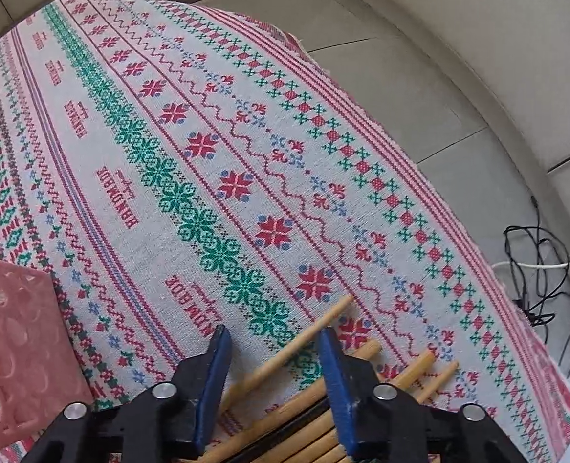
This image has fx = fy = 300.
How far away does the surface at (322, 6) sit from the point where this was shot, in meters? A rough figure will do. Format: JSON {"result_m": 0.57}
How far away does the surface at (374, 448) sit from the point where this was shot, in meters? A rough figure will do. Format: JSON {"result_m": 0.06}
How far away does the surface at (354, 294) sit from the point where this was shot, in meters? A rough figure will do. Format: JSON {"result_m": 0.13}
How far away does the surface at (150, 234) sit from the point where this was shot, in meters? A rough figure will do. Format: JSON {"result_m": 0.13}
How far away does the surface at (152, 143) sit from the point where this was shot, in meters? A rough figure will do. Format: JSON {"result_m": 0.14}
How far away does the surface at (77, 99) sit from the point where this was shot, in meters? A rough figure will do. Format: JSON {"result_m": 0.15}
